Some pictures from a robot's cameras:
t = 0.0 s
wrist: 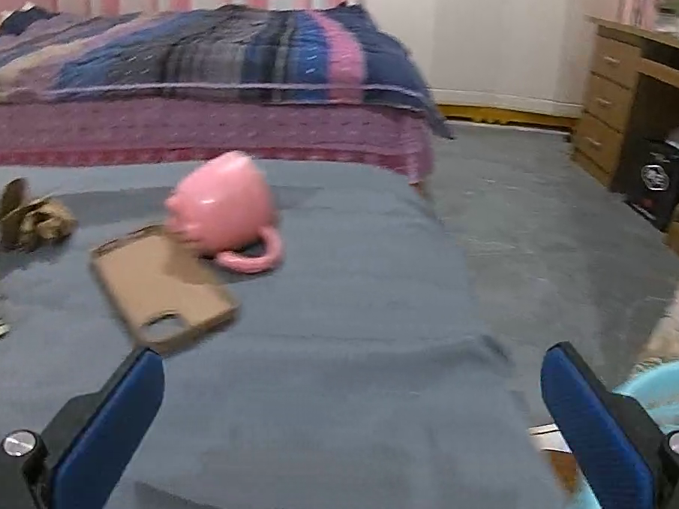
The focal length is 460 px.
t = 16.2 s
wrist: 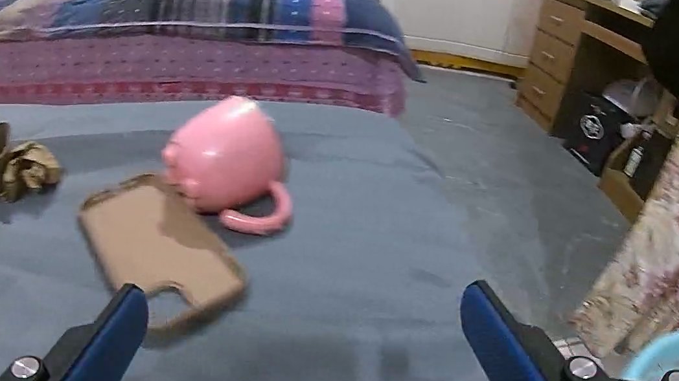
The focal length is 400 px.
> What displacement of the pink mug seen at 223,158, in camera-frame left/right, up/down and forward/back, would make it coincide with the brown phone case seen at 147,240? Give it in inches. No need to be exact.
left 2, down 2, back 0
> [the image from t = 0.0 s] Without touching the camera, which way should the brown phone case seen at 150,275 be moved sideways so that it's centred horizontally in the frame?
right
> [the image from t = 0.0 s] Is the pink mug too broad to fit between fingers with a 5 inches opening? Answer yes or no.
no
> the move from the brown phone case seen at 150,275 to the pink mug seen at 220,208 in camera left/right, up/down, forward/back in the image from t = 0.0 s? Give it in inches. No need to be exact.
right 2, up 2, forward 0
